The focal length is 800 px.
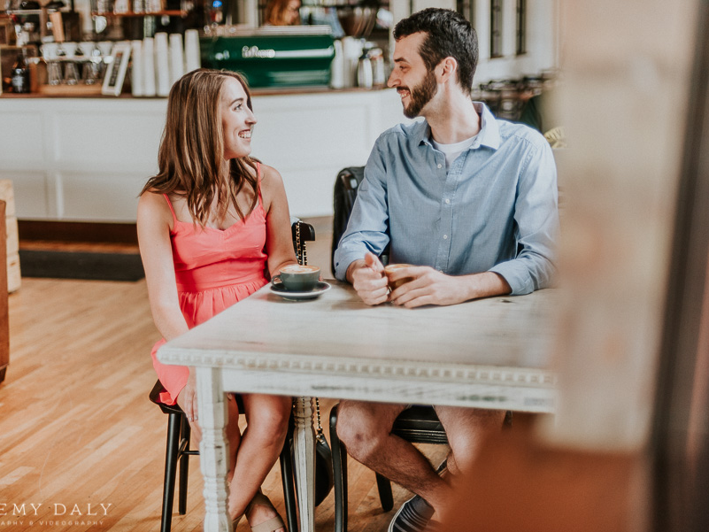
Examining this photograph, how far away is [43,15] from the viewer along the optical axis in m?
6.44

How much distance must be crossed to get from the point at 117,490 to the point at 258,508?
592 millimetres

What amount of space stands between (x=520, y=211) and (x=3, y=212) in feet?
6.48

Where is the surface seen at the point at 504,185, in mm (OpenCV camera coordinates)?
(344, -185, 1852)

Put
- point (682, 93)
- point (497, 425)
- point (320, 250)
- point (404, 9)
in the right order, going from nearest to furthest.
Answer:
point (682, 93) → point (497, 425) → point (320, 250) → point (404, 9)

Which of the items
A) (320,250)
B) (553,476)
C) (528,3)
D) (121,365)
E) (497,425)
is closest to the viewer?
(553,476)

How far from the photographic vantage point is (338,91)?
5597 millimetres

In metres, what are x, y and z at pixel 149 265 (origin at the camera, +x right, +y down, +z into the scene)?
(-0.47, 0.00, 1.82)

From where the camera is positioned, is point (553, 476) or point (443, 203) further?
point (443, 203)

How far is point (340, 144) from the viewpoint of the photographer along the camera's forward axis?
223 inches

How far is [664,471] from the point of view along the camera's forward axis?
0.43m

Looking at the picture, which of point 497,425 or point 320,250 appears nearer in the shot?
point 497,425

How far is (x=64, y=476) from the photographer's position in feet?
7.45

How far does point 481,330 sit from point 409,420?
39 cm

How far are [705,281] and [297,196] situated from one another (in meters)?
5.29

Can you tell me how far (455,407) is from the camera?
65.8 inches

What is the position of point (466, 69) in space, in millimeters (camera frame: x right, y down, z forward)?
(279, -488, 1997)

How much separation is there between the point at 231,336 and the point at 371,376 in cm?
27

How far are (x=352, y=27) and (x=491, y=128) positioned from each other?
570cm

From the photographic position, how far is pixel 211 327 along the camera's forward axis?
1.45 m

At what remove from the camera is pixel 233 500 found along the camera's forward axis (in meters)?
1.75

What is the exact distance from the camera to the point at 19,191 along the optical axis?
5.77 meters

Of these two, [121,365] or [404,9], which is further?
[404,9]
